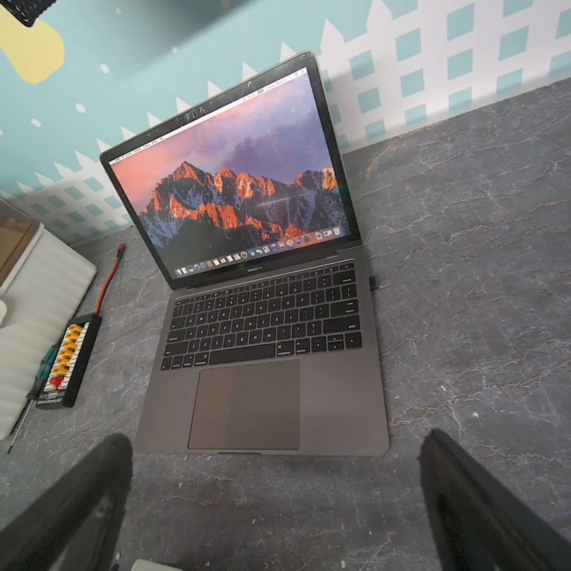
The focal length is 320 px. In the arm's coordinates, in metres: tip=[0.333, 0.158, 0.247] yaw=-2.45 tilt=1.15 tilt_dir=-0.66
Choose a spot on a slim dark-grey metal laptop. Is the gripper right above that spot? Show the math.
Slim dark-grey metal laptop: at (339, 395)
Spot straight below the gripper: (398, 507)
Offset right in the image ≈ -0.036 m
Offset up in the image ≈ 0.087 m
Image right, in the arm's axes = (cos(yaw), sin(yaw)) = (cos(-2.45), sin(-2.45)) = (-0.770, -0.638)
Image up, in the arm's axes = (-sin(yaw), cos(yaw)) = (0.638, -0.770)
Move = offset right · image right + offset up · image up = -0.036 · (-0.770, -0.638) + 0.087 · (0.638, -0.770) = (0.083, -0.044) m
Target = tip + move = (0.333, 0.158) + (0.083, -0.044) = (0.416, 0.114) m
Length of the move = √(0.083² + (-0.044)²) = 0.094 m
Lined up (within 0.02 m)? 0.094 ≥ 0.02, so no
